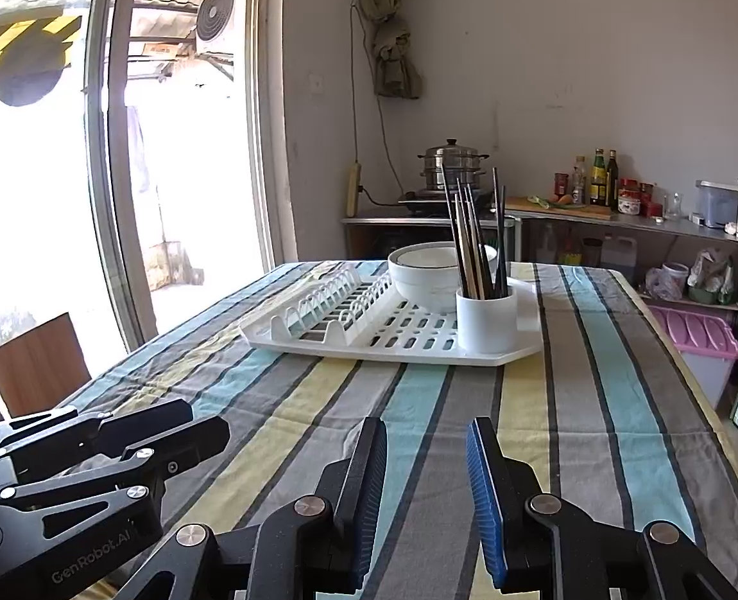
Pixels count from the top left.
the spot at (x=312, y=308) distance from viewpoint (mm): 569
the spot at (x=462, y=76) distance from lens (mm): 1658
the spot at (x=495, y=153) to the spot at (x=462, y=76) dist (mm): 427
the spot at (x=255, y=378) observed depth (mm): 427
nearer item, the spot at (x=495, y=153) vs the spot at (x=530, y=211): spot at (x=530, y=211)
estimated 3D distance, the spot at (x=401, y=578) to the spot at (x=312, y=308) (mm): 421
